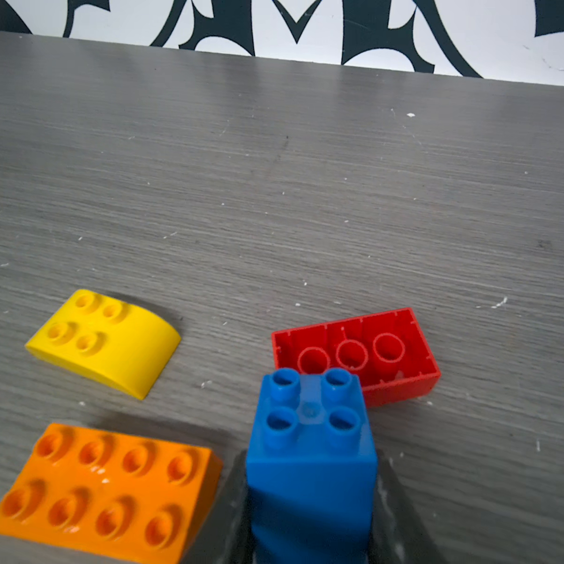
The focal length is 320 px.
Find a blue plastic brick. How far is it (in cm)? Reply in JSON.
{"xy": [313, 455], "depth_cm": 7.1}
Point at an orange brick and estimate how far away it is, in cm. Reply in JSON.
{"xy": [109, 494], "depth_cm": 9.8}
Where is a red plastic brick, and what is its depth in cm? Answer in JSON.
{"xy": [375, 345], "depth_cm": 12.4}
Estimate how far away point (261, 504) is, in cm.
7.3
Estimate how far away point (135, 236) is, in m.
0.203
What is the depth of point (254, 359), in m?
0.148
